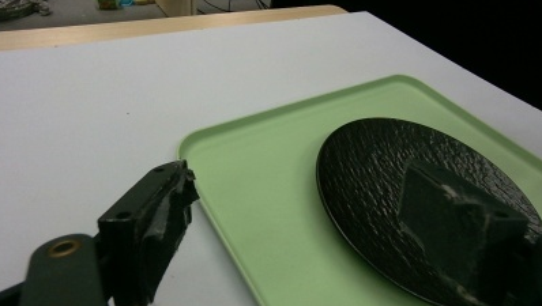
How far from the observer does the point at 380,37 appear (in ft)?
1.903

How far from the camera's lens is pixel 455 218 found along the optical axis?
73 millimetres

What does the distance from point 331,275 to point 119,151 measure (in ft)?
0.718

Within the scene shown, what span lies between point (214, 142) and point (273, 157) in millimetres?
62

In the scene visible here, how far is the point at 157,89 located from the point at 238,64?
123 millimetres

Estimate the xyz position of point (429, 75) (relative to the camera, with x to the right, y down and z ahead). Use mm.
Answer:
(267, -131, 496)

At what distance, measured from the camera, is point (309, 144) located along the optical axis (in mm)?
324

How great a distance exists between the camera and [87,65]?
36.1 cm

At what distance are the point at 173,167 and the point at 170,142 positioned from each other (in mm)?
220

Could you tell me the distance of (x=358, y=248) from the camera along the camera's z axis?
228 mm

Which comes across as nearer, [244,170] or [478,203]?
[478,203]

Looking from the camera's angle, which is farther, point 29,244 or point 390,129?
point 390,129

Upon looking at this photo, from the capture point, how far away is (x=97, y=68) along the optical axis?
36.0 cm

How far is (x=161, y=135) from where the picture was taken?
30.1cm

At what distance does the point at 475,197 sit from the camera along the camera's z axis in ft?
0.231

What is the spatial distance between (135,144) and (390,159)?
260 millimetres

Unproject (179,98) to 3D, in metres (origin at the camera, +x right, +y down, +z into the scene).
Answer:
(-0.108, -0.064, 0.347)

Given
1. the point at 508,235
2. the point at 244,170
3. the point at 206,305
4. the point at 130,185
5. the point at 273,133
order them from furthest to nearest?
the point at 273,133 → the point at 244,170 → the point at 130,185 → the point at 206,305 → the point at 508,235

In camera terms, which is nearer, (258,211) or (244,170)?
(258,211)

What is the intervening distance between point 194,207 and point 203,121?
0.370 feet

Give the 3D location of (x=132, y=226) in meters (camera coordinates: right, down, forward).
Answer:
(-0.030, 0.016, 0.064)

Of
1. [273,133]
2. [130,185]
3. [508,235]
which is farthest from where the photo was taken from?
[273,133]

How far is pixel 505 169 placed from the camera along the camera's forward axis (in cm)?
34.8
